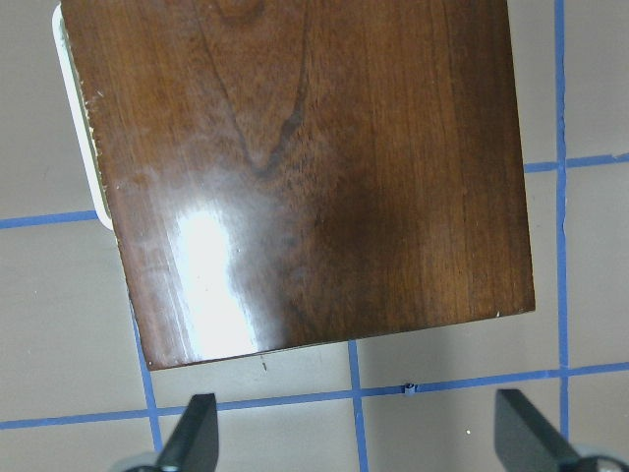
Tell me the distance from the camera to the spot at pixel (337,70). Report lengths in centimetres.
27.4
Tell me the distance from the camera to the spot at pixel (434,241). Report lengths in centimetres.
29.1
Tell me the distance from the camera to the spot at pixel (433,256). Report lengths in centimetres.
29.3
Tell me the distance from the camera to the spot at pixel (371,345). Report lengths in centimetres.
52.0
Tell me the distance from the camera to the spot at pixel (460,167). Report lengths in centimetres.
28.4
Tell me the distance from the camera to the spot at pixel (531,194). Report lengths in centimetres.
49.4
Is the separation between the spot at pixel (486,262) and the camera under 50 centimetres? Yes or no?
yes
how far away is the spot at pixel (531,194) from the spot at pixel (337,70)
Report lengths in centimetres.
31.5
